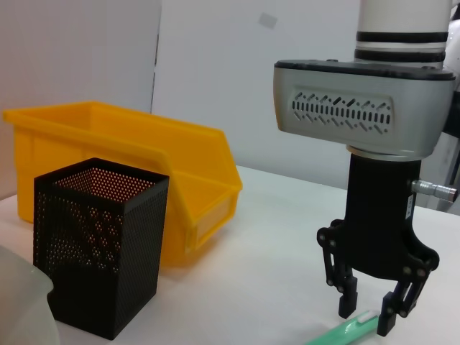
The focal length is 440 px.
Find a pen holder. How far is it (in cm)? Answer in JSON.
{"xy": [99, 212], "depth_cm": 29.6}
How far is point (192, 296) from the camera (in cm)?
39.2
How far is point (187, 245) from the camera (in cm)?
40.4
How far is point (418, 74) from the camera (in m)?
0.230
